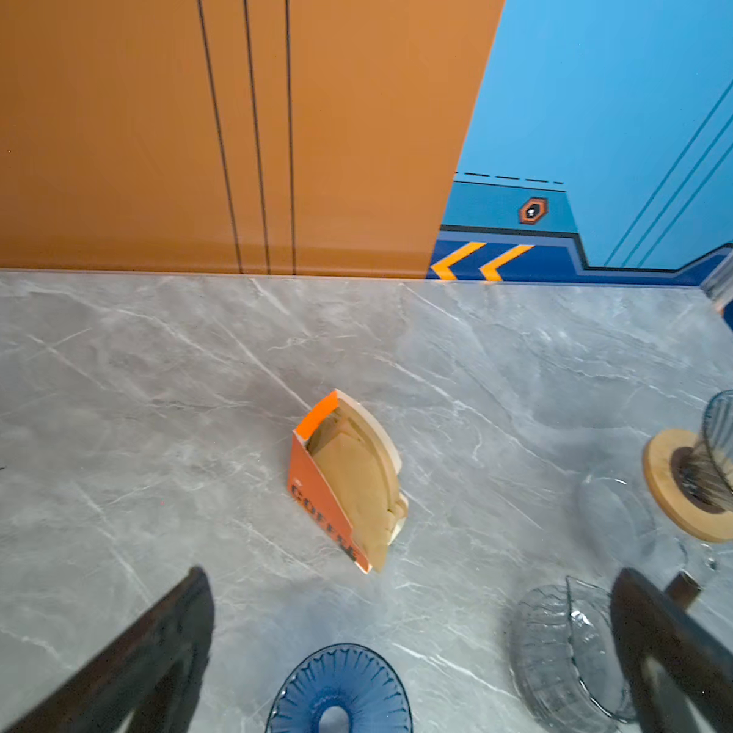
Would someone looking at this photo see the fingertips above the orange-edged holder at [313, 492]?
No.
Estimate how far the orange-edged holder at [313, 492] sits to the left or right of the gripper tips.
I'd say 8.5 cm to the left.
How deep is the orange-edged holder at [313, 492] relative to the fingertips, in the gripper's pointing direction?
Approximately 21.2 cm.
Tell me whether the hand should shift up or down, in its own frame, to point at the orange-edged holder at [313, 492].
It's down.
